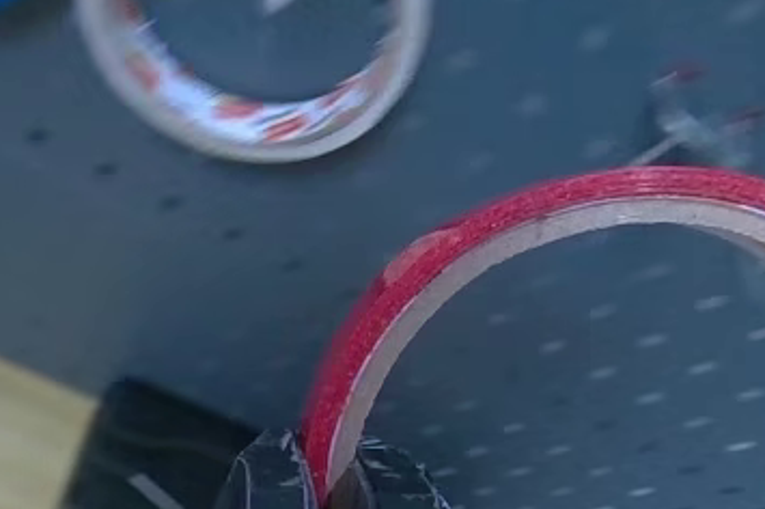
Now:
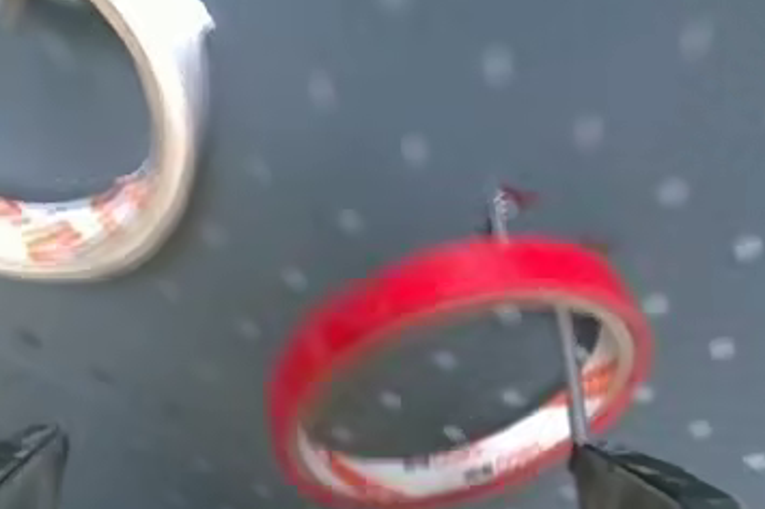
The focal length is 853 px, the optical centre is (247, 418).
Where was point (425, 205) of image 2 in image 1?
[599, 91]
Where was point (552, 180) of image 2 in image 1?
[712, 60]
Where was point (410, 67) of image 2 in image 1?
out of view
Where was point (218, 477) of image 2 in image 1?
hidden
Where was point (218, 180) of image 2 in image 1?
[424, 77]
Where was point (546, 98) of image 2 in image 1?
out of view
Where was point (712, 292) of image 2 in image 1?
out of view
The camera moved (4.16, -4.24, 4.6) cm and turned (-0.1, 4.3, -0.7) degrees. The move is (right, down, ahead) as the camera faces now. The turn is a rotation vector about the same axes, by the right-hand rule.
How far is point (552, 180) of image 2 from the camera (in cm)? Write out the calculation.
In image 1: (712, 60)
Lens distortion: too large to triangulate
Estimated depth ≈ 19.2 cm
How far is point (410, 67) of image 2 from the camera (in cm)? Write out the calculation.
In image 1: out of view, so can't triangulate
Estimated depth ≈ 17.5 cm
